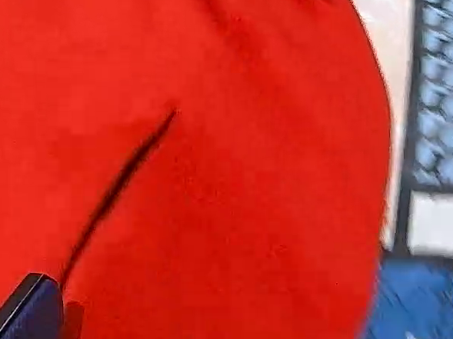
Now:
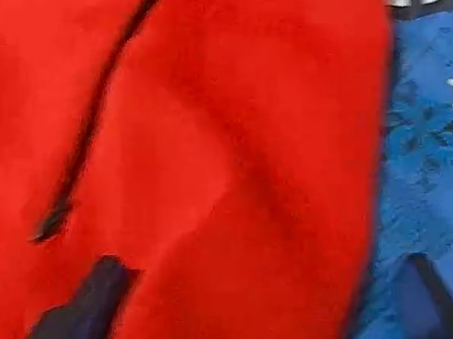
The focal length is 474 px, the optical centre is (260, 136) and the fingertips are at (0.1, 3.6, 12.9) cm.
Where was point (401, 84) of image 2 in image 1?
[366, 336]
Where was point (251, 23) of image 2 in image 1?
[239, 220]
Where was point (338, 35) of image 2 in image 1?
[323, 271]
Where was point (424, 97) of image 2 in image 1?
out of view
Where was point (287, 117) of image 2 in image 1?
out of view
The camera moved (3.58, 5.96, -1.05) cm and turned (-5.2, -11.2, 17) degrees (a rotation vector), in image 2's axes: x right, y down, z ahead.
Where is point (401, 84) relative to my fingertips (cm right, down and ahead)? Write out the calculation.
In image 1: (366, 336)
Lens distortion: too large to triangulate
Depth ≈ 16.6 cm
Right of the camera ≈ 5.1 cm
Down from the camera ≈ -1.9 cm
Offset = (right, down, depth) - fingertips = (5.1, -1.9, 16.6) - (0.1, 3.6, 12.9) = (5.0, -5.5, 3.7) cm
Would closing now pinch that exact spot? no
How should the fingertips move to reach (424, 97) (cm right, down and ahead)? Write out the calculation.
In image 1: out of view, so can't triangulate
Depth ≈ 16.1 cm
Right of the camera ≈ 5.9 cm
Down from the camera ≈ -1.4 cm
Offset = (right, down, depth) - fingertips = (5.9, -1.4, 16.1) - (0.1, 3.6, 12.9) = (5.8, -5.0, 3.2) cm
Would closing now pinch that exact spot? no
